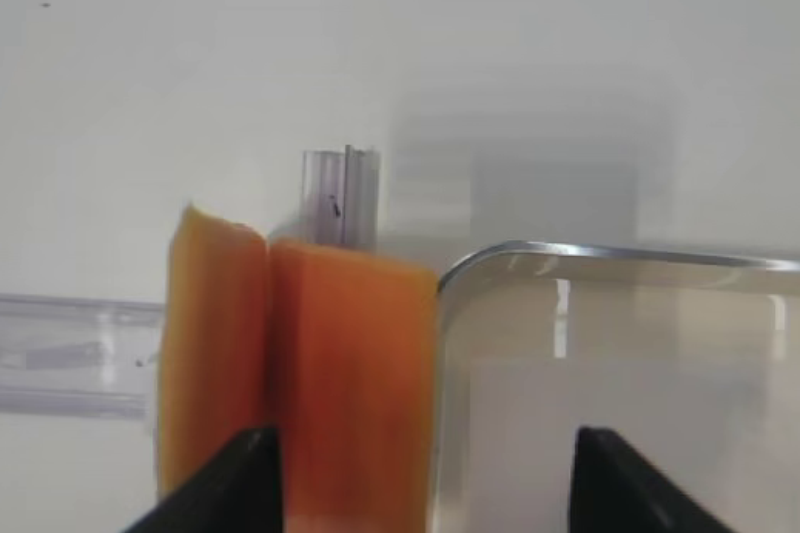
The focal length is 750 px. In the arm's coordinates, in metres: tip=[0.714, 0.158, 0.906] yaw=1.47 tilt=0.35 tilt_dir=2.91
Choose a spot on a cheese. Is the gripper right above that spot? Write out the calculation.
Cheese: pixel (344, 425)
Where the gripper would land: (419, 421)
Error right in the image ≈ -0.016 m
Error up in the image ≈ -0.006 m
Image right, in the arm's axes = (cos(yaw), sin(yaw)) = (cos(1.47), sin(1.47)) = (0.101, 0.995)
Image up, in the arm's axes = (-sin(yaw), cos(yaw)) = (-0.995, 0.101)
Move = error right · image right + error up · image up = -0.016 · (0.101, 0.995) + (-0.006) · (-0.995, 0.101) = (0.004, -0.017) m
Target = tip + move = (0.714, 0.158) + (0.004, -0.017) = (0.718, 0.141) m
Distance to move = √(0.004² + (-0.017)²) = 0.017 m
Lined up (within 0.02 m)? 0.017 < 0.02, so yes
